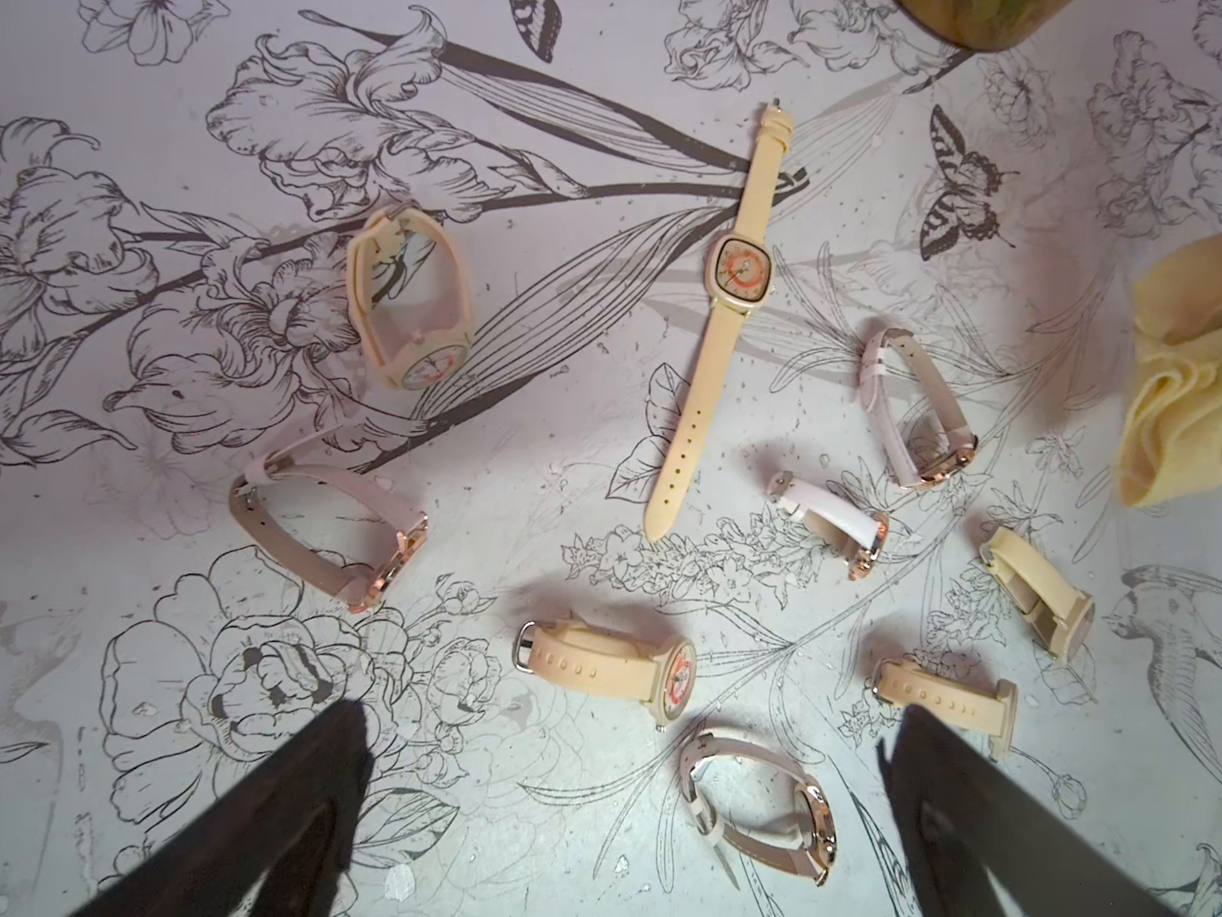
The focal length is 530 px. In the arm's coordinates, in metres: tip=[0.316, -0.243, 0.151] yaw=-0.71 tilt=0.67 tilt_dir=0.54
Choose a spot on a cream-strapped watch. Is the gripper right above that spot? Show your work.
Cream-strapped watch: pixel (737, 275)
Going straight down, the gripper lands at: (555, 617)
Gap right in the picture ≈ 0.087 m
Gap up in the picture ≈ 0.149 m
Picture right, in the arm's axes = (cos(yaw), sin(yaw)) = (cos(-0.71), sin(-0.71)) = (0.758, -0.652)
Picture up, in the arm's axes = (-sin(yaw), cos(yaw)) = (0.652, 0.758)
Move = gap right × picture right + gap up × picture up = 0.087 × (0.758, -0.652) + 0.149 × (0.652, 0.758) = (0.163, 0.056) m
New position = tip + move = (0.316, -0.243) + (0.163, 0.056) = (0.479, -0.187) m
Distance to move = √(0.163² + 0.056²) = 0.172 m
Lined up (within 0.02 m)? 0.172 ≥ 0.02, so no
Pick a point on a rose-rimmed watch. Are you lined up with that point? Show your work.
Rose-rimmed watch: pixel (811, 859)
Going straight down, the gripper lands at: (555, 617)
Gap right in the picture ≈ 0.112 m
Gap up in the picture ≈ -0.099 m
Picture right, in the arm's axes = (cos(yaw), sin(yaw)) = (cos(-0.71), sin(-0.71)) = (0.758, -0.652)
Picture up, in the arm's axes = (-sin(yaw), cos(yaw)) = (0.652, 0.758)
Move = gap right × picture right + gap up × picture up = 0.112 × (0.758, -0.652) + (-0.099) × (0.652, 0.758) = (0.020, -0.148) m
New position = tip + move = (0.316, -0.243) + (0.020, -0.148) = (0.336, -0.391) m
Distance to move = √(0.020² + (-0.148)²) = 0.149 m
Lined up (within 0.02 m)? 0.149 ≥ 0.02, so no
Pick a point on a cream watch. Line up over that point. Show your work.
Cream watch: pixel (1053, 605)
Going straight down, the gripper lands at: (555, 617)
Gap right in the picture ≈ 0.243 m
Gap up in the picture ≈ -0.003 m
Picture right, in the arm's axes = (cos(yaw), sin(yaw)) = (cos(-0.71), sin(-0.71)) = (0.758, -0.652)
Picture up, in the arm's axes = (-sin(yaw), cos(yaw)) = (0.652, 0.758)
Move = gap right × picture right + gap up × picture up = 0.243 × (0.758, -0.652) + (-0.003) × (0.652, 0.758) = (0.182, -0.161) m
New position = tip + move = (0.316, -0.243) + (0.182, -0.161) = (0.498, -0.404) m
Distance to move = √(0.182² + (-0.161)²) = 0.243 m
Lined up before the move (within 0.02 m)? 0.243 ≥ 0.02, so no
